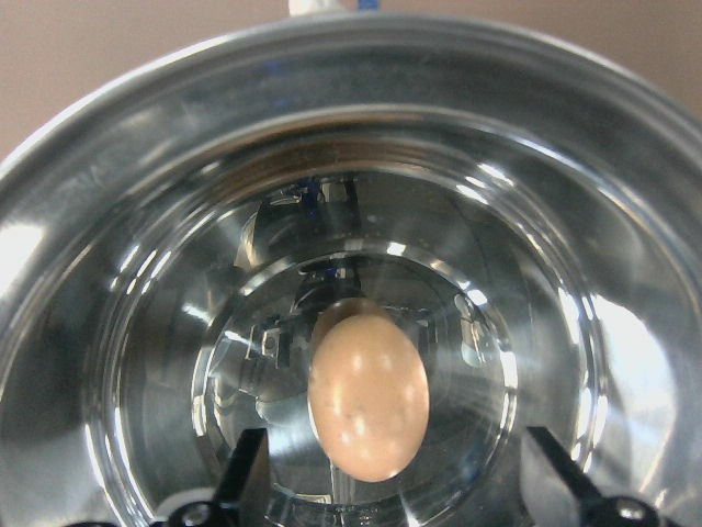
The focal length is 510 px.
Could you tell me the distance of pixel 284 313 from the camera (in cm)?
20.5

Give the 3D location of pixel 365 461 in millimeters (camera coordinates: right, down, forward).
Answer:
(3, 56, 143)

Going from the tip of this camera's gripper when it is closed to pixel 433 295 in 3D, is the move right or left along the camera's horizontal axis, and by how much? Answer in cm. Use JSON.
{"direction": "right", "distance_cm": 2.1}

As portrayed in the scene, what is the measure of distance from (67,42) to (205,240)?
0.114m

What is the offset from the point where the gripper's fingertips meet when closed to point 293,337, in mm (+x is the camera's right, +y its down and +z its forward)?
(-37, -28, 44)

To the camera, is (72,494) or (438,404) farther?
(438,404)

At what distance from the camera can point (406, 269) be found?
210mm

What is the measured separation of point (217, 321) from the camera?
204mm

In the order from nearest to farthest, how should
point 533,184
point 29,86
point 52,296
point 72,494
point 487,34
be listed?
point 487,34, point 52,296, point 72,494, point 533,184, point 29,86

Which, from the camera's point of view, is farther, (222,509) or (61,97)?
(61,97)

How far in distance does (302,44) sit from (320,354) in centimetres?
10.3

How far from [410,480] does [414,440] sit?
0.097 metres

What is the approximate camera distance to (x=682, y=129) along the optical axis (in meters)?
0.111

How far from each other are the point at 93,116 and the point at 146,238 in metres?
0.068

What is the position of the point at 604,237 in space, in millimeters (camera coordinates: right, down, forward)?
(86, -9, 174)

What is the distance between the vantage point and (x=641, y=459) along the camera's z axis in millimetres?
204

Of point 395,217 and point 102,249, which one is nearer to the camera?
point 102,249

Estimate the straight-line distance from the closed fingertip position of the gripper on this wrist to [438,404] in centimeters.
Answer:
6.8

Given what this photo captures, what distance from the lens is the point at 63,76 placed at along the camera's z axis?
22.0 centimetres

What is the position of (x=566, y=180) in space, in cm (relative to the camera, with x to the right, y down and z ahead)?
(6.7, -2.6, 16.0)

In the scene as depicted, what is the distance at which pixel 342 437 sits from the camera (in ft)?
0.482

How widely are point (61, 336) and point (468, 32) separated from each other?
0.461 feet

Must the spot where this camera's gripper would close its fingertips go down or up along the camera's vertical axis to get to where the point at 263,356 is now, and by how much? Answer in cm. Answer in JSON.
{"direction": "up", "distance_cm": 2.1}

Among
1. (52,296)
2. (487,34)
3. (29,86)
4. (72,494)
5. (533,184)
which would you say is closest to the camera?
(487,34)

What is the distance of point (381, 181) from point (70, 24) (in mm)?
152

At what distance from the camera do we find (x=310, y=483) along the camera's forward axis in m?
0.211

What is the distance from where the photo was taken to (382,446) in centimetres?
14.1
